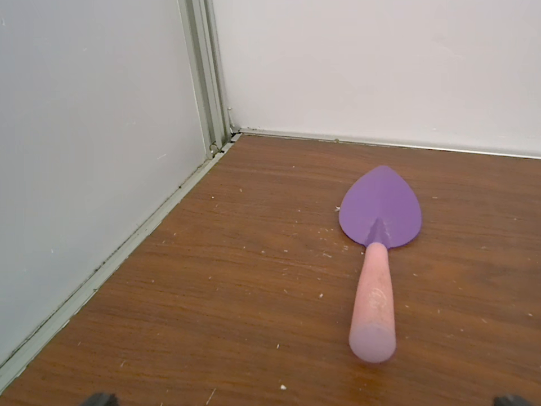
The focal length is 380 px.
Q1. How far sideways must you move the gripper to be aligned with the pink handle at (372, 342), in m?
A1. The lateral offset of the pink handle at (372, 342) from the gripper fingertips is 0.039 metres to the right.

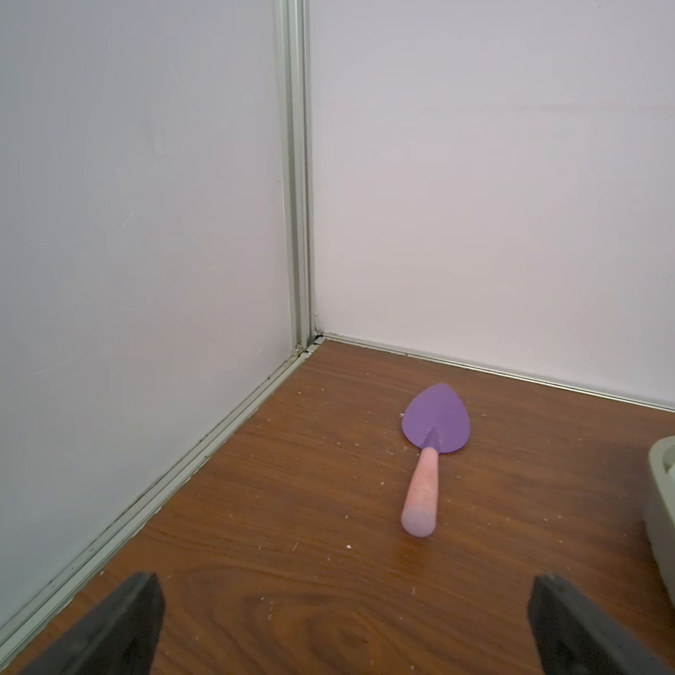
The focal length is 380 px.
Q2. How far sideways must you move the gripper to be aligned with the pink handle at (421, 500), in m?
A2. The lateral offset of the pink handle at (421, 500) from the gripper fingertips is 0.059 metres to the right.

